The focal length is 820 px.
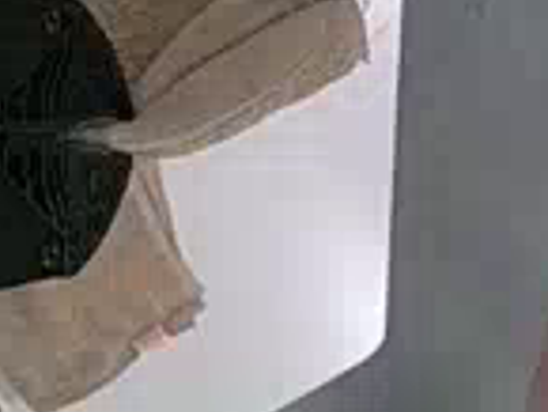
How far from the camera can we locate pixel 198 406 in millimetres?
921

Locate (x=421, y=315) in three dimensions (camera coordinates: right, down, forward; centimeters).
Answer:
(56.5, 41.5, 310.6)

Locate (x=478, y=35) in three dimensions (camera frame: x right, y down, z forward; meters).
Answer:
(0.549, -0.458, 2.130)

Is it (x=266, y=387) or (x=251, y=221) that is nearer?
(x=251, y=221)

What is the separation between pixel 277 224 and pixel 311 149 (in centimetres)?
9.1

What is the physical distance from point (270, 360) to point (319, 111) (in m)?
0.350

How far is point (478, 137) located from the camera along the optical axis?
2.465 meters

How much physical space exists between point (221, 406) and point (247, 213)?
0.963ft

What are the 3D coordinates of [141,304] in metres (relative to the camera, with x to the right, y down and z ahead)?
(-0.108, 0.082, 0.729)

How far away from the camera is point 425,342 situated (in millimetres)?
3288

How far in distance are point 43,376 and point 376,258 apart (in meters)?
0.361

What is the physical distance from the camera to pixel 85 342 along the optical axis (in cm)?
71.8

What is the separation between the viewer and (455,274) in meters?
3.014

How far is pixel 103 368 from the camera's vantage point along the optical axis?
29.27 inches

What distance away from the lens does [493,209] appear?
111.37 inches

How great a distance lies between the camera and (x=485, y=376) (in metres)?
3.905

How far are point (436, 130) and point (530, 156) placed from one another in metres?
0.573

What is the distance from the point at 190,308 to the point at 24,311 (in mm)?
142

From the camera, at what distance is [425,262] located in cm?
283.8

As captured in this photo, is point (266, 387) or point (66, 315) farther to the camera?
point (266, 387)
